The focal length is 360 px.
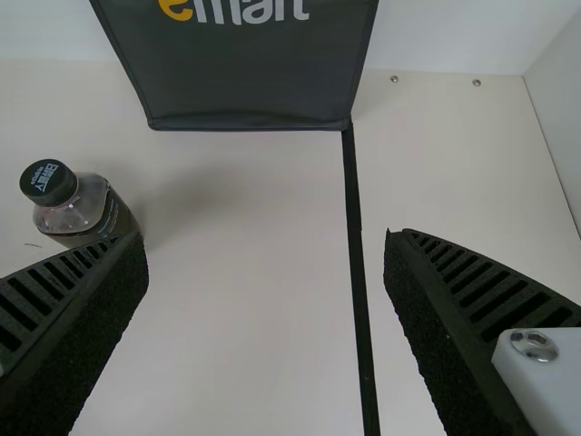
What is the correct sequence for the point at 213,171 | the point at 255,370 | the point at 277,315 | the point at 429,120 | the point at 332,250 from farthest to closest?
the point at 429,120 → the point at 213,171 → the point at 332,250 → the point at 277,315 → the point at 255,370

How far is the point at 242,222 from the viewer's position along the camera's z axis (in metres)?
0.467

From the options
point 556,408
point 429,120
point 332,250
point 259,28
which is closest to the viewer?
point 556,408

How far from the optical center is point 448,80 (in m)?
0.593

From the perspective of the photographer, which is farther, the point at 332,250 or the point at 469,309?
the point at 332,250

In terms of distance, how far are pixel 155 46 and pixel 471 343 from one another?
433 mm

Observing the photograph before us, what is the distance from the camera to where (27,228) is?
0.453m

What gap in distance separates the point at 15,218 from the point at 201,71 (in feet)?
1.010

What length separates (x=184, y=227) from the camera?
46.2 centimetres

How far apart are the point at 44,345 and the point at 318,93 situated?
45.2cm

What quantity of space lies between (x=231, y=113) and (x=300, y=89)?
0.106 metres

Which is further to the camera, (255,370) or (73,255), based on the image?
(255,370)

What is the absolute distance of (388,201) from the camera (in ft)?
1.609

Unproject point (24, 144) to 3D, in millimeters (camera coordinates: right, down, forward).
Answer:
(-384, -105, 507)

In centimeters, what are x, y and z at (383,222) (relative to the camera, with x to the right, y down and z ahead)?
(12.3, 0.6, 47.7)

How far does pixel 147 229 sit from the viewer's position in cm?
45.8

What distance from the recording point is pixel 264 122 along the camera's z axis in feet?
1.692

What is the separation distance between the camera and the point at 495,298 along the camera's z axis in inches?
3.09

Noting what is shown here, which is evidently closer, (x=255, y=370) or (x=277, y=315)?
(x=255, y=370)

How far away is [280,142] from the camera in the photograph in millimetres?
525

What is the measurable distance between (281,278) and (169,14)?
0.311 metres

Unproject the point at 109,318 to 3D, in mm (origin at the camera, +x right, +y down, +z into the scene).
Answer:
(-47, 26, 91)

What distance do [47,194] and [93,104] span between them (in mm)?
305
